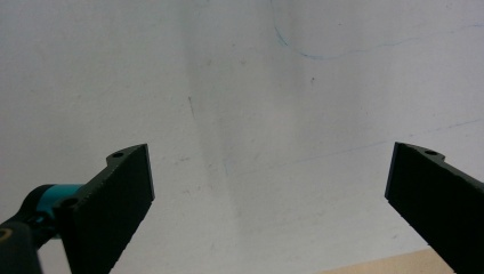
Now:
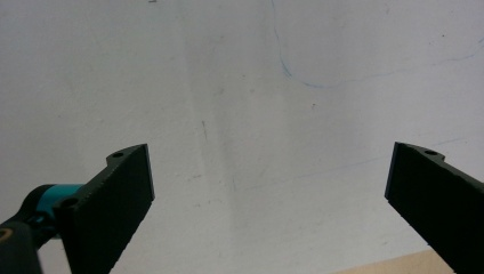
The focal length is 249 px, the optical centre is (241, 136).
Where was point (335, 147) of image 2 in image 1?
[337, 128]
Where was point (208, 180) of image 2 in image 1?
[197, 164]
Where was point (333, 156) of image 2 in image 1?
[336, 139]
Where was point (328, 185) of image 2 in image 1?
[330, 171]
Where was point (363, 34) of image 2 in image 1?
out of view
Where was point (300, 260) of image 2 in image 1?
[300, 254]
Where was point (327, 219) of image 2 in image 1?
[329, 209]
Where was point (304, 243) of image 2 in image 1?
[304, 235]
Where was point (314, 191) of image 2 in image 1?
[315, 177]
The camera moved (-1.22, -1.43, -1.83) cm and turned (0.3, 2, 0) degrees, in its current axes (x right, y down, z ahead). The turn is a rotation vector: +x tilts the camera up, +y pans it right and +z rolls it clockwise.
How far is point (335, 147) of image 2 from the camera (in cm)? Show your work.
Same point in image 1: (337, 128)
Lens distortion: small
With the camera's turn undone = (337, 128) rotated by (-0.3, -2, 0) degrees = (327, 129)
Parallax in y = 129 - 147 = -18 px
Pixels from centre = 129 - 136 = -7 px
Depth = (focal length · move down - pixels from centre · move ahead) / parallax = (249 · (-1.43) - (-7) · (-1.83)) / (-18) = (-356.07 - 12.81) / (-18) = -368.88 / (-18) = 20.5 cm
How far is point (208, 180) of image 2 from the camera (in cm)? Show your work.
Same point in image 1: (197, 164)
Lens distortion: small
With the camera's turn undone = (197, 164) rotated by (-0.3, -2, 0) degrees = (188, 166)
Parallax in x = 188 - 208 = -20 px
Pixels from centre = 188 - 241 = -53 px
Depth = (focal length · move right - pixels from centre · move ahead) / parallax = (249 · (-1.22) - (-53) · (-1.83)) / (-20) = (-303.78 - 96.99) / (-20) = -400.77 / (-20) = 20.0 cm
